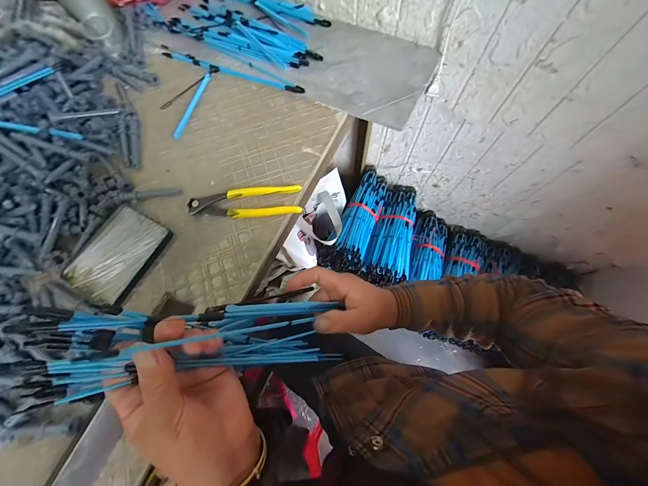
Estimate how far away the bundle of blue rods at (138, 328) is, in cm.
24.3
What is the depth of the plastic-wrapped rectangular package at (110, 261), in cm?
38.8
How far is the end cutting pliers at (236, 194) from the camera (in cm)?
40.5
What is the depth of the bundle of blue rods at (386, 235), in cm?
82.1
